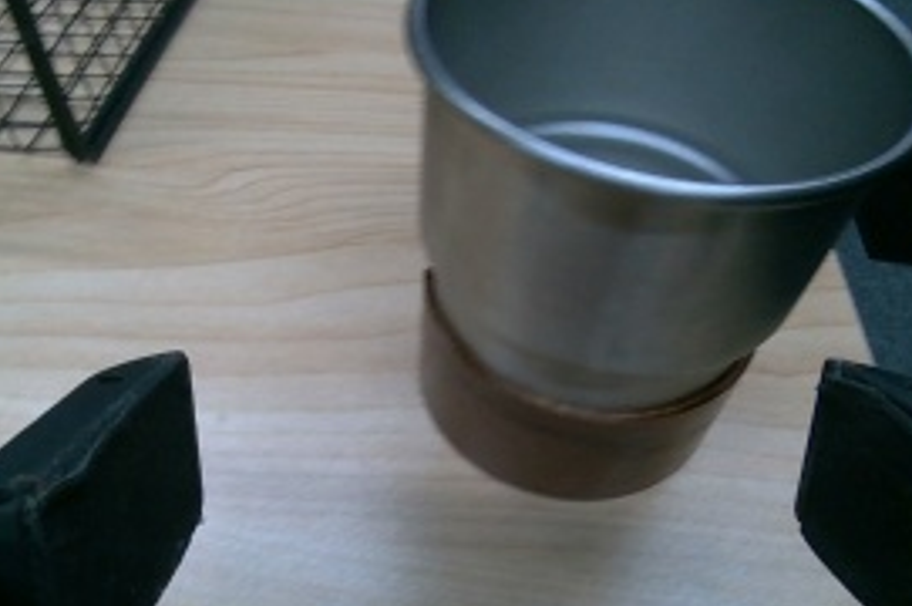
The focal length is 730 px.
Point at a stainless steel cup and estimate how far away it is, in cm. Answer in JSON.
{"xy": [678, 106], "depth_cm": 14.6}
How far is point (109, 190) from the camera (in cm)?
20.8
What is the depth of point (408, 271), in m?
0.19
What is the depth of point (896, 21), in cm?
11.3
